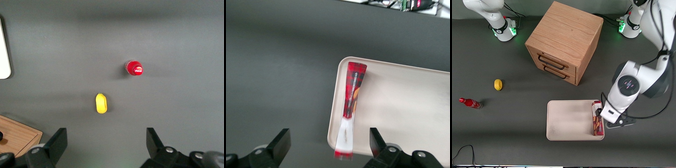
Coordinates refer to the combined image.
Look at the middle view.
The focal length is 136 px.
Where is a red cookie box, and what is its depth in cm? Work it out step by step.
Position in the image: (351, 105)
Endpoints: (342, 157), (357, 63)
Size in the image = sqrt((357 - 342)^2 + (157 - 63)^2) = 95 px
Actual size ≈ 20.2 cm
Distance = focal length * actual size / size in the image = 136 * 20.2 / 95 = 28.9 cm
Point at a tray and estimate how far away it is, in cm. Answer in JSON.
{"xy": [408, 105], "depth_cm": 38.5}
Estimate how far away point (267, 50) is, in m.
0.389
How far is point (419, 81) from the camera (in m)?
0.382
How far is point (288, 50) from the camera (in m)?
0.388
